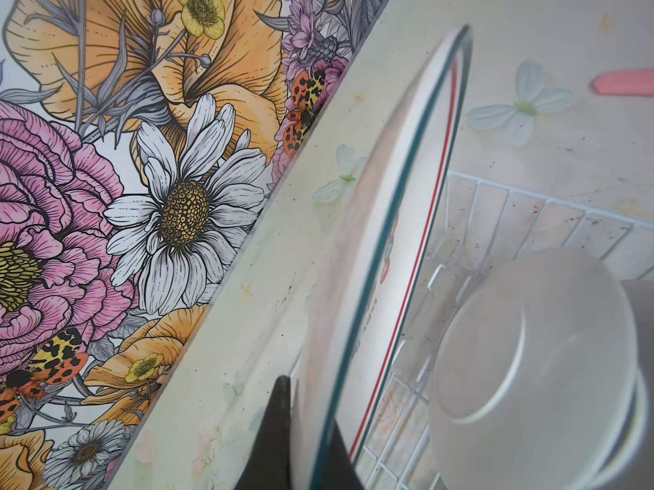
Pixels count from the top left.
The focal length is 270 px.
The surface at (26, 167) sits 250 mm from the camera.
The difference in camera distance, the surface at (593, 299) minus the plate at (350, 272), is 112 mm.
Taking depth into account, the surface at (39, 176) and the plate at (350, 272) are 373 mm apart.
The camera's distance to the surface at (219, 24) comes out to 332 mm.
